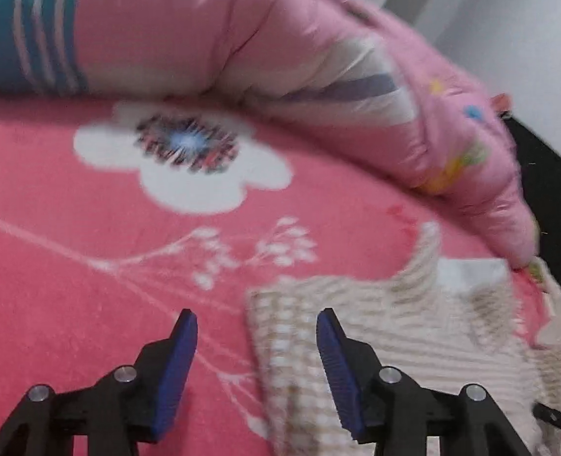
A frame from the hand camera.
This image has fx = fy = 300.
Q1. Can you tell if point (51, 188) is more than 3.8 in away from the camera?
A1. yes

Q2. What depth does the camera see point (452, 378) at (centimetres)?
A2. 22.5 cm

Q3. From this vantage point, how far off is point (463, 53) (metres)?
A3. 1.719 m

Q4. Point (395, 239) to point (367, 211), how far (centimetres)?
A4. 5.5 cm

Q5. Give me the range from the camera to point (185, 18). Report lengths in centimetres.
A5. 27.3 cm

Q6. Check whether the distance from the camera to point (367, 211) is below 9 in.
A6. no

